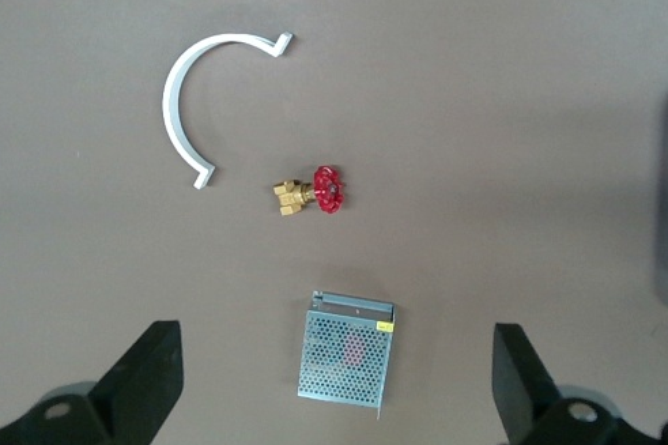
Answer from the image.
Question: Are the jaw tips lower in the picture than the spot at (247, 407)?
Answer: No.

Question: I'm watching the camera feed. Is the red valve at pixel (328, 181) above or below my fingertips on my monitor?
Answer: In the photo, the red valve at pixel (328, 181) is above the fingertips.

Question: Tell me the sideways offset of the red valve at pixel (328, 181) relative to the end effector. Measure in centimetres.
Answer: I'd say 3.5 centimetres left.

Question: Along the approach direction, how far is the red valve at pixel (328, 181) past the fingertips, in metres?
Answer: Approx. 0.404 metres.

